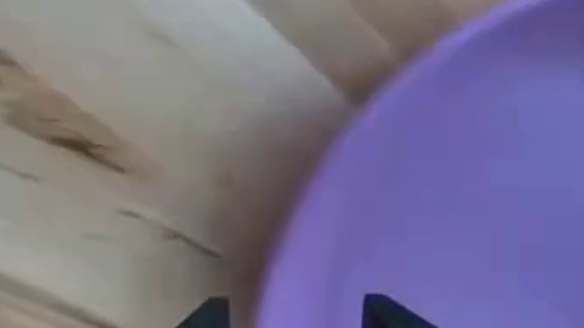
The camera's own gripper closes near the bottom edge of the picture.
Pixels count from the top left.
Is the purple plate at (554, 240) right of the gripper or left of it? Right
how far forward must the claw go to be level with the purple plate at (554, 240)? Approximately 9.1 centimetres
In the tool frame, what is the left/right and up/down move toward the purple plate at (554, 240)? Right: 9.8 centimetres and down: 2.1 centimetres
